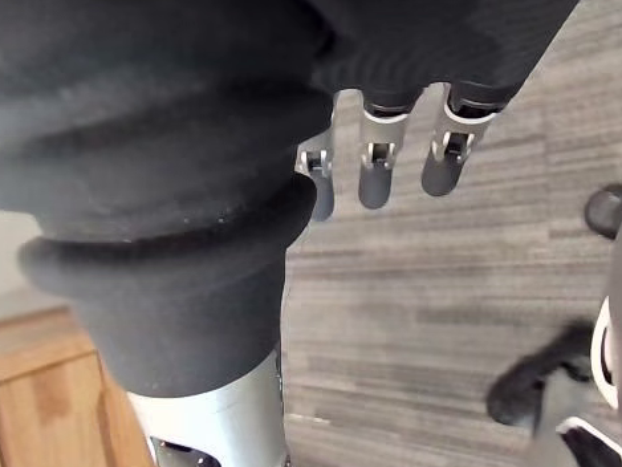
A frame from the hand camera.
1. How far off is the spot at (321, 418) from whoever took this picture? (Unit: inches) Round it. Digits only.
29
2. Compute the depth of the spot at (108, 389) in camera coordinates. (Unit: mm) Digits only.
617
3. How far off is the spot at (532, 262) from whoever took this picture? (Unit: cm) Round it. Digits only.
51
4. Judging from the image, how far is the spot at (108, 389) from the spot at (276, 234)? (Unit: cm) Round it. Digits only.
67
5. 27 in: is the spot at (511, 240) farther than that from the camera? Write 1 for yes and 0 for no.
0
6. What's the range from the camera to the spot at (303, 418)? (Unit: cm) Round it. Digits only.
76
